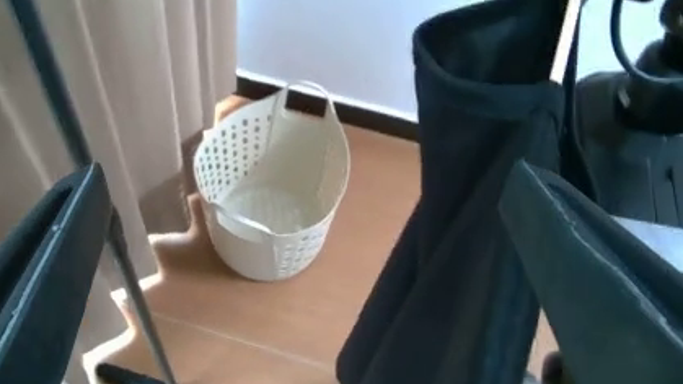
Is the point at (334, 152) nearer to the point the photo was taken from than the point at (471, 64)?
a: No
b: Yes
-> a
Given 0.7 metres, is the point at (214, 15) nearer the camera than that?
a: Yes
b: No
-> b
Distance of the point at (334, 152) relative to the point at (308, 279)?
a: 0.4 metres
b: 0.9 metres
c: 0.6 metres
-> a
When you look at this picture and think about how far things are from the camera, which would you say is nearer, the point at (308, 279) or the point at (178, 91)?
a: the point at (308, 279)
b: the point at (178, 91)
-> b
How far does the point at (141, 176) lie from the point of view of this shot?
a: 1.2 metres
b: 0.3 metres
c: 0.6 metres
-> a
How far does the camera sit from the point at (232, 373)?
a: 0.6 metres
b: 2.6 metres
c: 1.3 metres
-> c
